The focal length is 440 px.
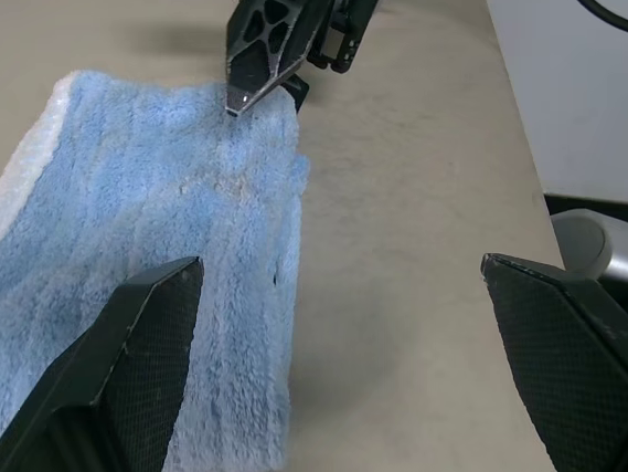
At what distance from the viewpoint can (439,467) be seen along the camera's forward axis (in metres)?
0.139

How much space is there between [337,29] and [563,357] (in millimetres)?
167

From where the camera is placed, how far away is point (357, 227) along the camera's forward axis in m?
0.195

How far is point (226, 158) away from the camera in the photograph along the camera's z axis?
18.4 cm

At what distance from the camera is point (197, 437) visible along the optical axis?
0.117 metres

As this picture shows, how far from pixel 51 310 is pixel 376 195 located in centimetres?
14.1

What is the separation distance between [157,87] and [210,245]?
9.5cm

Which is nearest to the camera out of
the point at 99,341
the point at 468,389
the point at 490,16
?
the point at 99,341

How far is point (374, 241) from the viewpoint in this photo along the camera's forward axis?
191 mm

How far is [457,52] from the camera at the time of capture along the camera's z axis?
0.940 feet

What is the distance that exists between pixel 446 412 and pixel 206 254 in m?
0.099

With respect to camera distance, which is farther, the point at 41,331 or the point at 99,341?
the point at 41,331

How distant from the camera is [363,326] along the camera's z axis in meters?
0.166

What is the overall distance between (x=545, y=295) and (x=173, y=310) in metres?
0.068

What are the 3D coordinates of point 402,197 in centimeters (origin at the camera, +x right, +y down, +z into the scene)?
(4.2, -1.8, 20.8)

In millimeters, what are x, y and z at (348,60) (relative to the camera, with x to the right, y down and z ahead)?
(16, -83, 206)

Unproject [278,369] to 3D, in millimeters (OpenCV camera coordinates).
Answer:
(-11, 42, 136)

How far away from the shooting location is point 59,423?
0.179 ft

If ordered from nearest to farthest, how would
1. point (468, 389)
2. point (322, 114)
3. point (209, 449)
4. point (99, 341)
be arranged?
point (99, 341)
point (209, 449)
point (468, 389)
point (322, 114)

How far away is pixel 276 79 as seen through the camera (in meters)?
0.161

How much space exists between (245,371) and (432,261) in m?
0.097

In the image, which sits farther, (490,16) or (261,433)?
(490,16)

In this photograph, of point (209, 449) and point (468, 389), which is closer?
point (209, 449)
